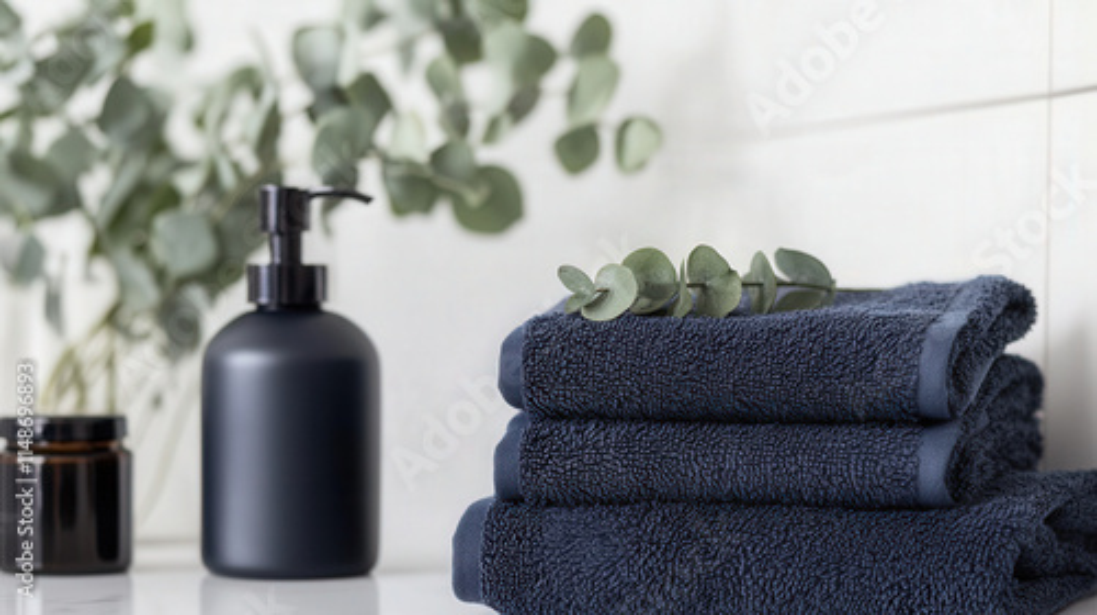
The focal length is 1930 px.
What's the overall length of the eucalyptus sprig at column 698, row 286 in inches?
4.7
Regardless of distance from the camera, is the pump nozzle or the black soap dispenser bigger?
black soap dispenser
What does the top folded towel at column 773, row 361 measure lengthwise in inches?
8.4
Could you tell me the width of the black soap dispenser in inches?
3.5
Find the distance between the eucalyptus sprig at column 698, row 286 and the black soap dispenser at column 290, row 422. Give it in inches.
9.5
